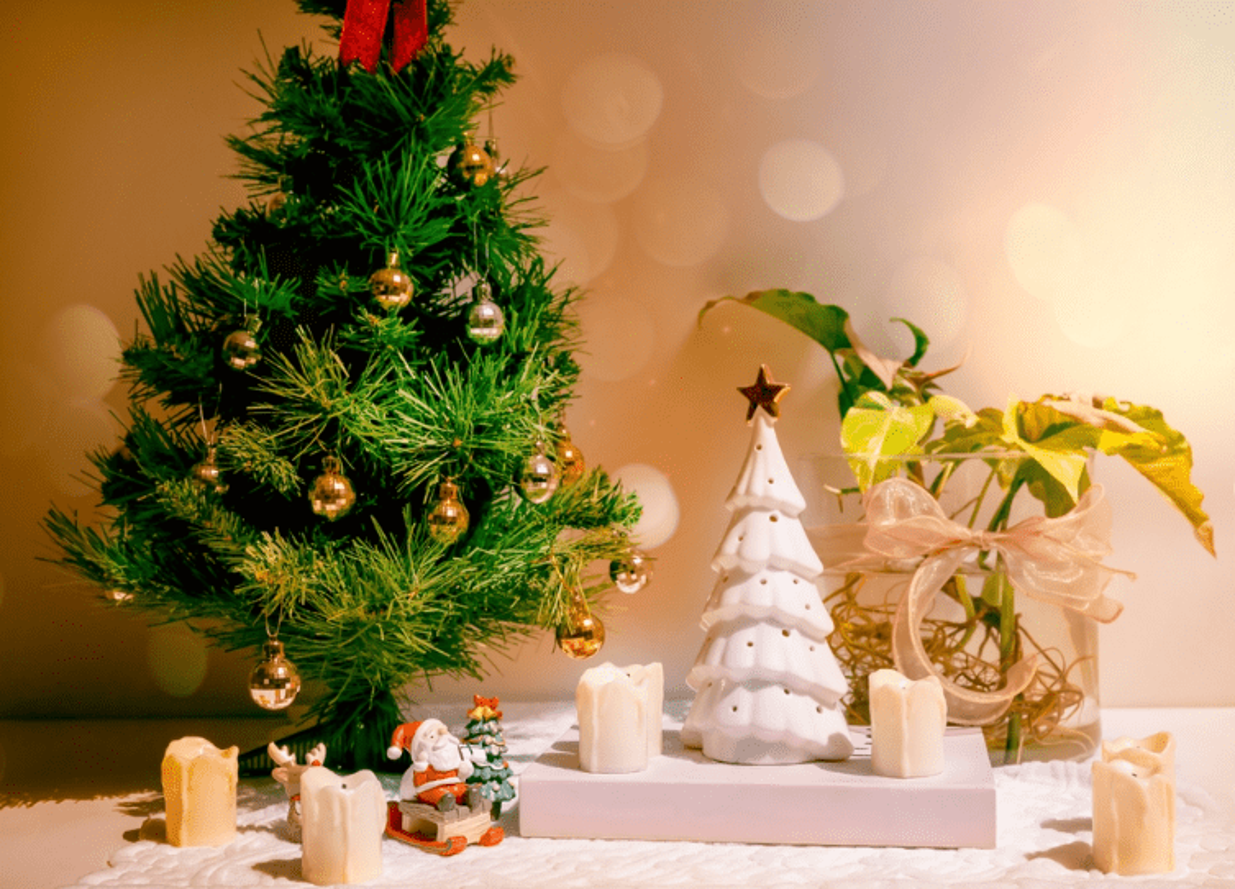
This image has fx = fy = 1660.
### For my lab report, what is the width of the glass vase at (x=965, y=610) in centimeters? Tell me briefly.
Just about 15.2 centimeters.

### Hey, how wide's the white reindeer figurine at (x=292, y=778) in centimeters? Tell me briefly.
2.4 centimeters wide.

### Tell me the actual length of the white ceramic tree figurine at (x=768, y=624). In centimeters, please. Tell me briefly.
About 19.1 centimeters.

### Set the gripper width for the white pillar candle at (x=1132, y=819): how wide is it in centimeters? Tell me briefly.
3.4 centimeters, roughly.

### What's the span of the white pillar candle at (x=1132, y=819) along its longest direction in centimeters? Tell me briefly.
About 5.0 centimeters.

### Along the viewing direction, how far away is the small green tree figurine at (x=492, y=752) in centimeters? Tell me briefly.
78.1 centimeters, roughly.

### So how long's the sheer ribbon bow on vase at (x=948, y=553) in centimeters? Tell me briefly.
15.8 centimeters or so.

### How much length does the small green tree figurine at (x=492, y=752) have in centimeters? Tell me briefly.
I'd put the small green tree figurine at (x=492, y=752) at 5.8 centimeters.

